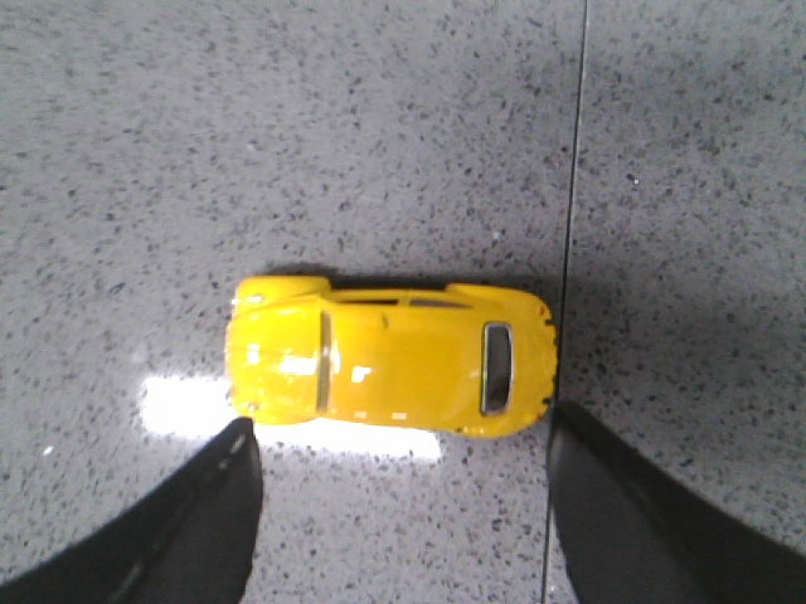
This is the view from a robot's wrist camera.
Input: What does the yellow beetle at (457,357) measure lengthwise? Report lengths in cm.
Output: 10.3 centimeters.
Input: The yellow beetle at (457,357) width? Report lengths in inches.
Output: About 1.5 inches.
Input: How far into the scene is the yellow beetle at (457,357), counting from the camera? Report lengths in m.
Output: About 0.175 meters from the camera.
